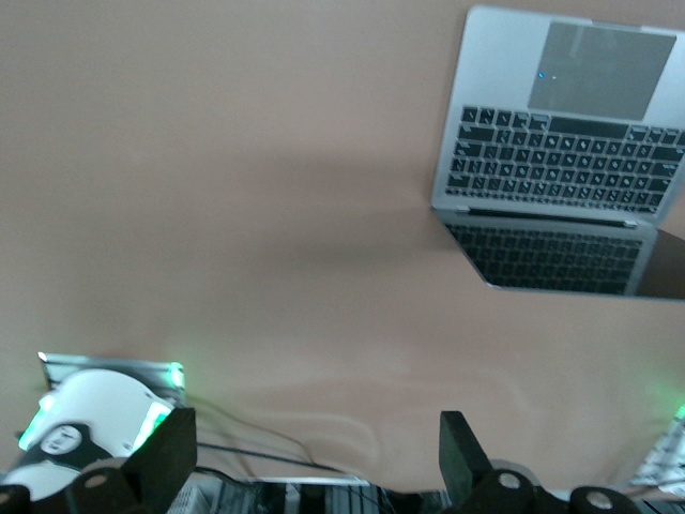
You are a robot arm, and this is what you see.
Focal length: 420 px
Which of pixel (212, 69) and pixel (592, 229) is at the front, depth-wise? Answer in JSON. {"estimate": "pixel (212, 69)"}
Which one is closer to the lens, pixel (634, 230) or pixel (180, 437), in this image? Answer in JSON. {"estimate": "pixel (180, 437)"}
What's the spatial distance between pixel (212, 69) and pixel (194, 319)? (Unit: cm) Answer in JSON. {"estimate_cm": 31.8}
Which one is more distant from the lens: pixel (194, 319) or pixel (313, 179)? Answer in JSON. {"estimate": "pixel (194, 319)"}
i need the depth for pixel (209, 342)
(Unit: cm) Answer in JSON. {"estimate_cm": 58.1}
